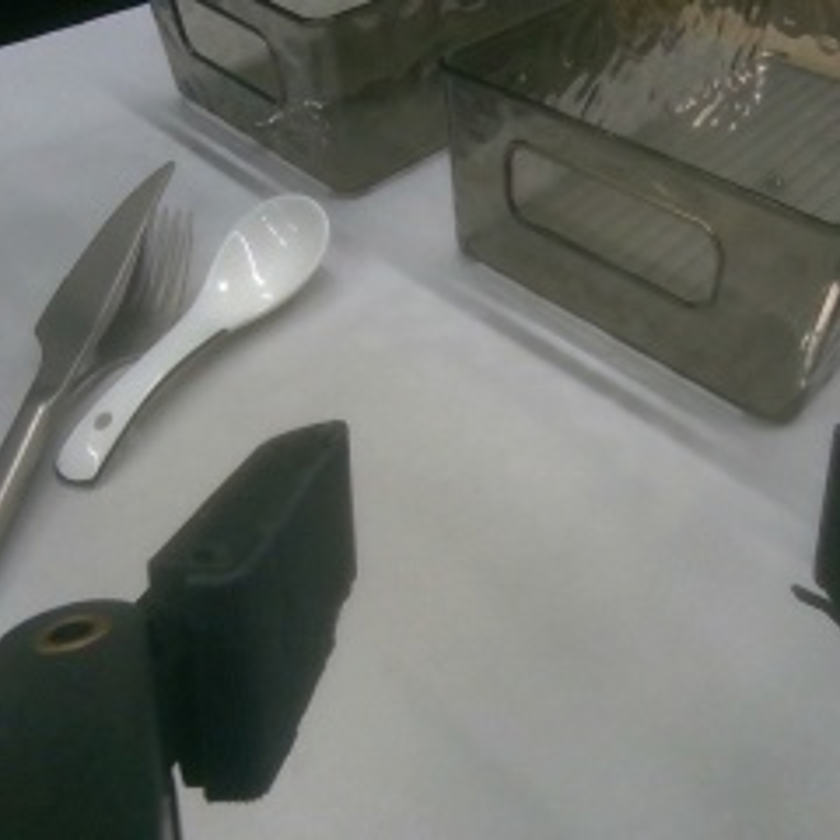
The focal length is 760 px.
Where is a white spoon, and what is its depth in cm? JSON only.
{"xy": [274, 250], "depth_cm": 28.9}
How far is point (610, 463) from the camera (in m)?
0.238
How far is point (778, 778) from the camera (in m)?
0.176
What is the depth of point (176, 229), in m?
0.320
